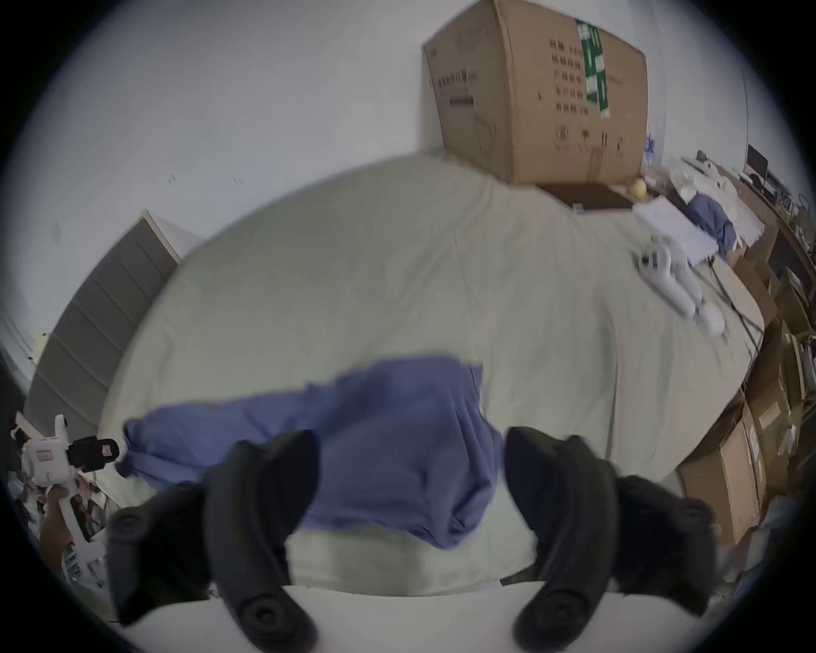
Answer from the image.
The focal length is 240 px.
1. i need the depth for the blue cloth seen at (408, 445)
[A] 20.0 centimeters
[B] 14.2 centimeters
[A]
